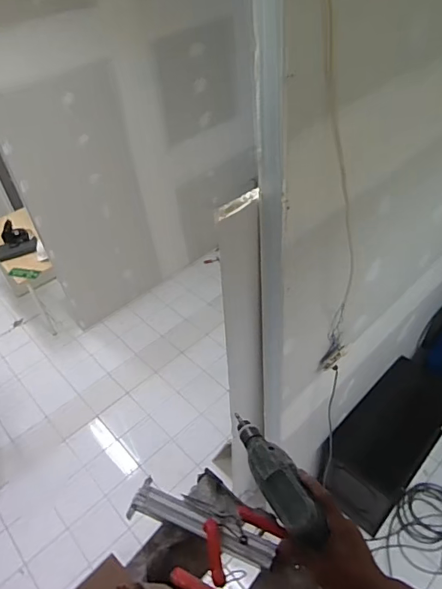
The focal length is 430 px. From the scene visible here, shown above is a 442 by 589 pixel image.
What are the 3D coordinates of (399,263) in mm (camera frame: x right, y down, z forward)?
(926, -160, 2214)

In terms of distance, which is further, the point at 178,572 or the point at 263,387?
the point at 263,387

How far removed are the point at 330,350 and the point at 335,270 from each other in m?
0.59

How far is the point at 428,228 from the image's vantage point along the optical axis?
227.2cm

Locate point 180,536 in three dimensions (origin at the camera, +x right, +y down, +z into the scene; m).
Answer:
(-0.058, 0.350, 0.616)

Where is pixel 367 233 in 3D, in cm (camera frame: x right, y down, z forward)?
(69.6, -29.1, 202.9)

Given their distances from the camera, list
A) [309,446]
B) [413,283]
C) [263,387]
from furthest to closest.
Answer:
[413,283] → [309,446] → [263,387]

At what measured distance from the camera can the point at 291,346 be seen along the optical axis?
1647 mm

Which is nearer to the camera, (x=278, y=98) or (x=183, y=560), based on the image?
(x=183, y=560)

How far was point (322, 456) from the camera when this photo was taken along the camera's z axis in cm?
246.8

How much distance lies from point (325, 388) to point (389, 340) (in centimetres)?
82.1

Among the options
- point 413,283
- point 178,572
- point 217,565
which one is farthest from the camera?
point 413,283

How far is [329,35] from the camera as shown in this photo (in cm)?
98.2

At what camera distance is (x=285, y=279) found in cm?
135.3

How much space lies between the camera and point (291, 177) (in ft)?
3.68

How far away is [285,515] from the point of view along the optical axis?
0.54 meters

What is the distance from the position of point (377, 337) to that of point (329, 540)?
1.98 metres

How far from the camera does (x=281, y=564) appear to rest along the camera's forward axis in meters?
0.58

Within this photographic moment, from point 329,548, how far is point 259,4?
3.260ft

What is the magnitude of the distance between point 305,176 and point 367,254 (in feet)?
3.59

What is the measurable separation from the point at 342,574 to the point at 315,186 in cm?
92.3

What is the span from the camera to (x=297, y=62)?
3.113 ft

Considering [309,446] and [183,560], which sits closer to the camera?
[183,560]
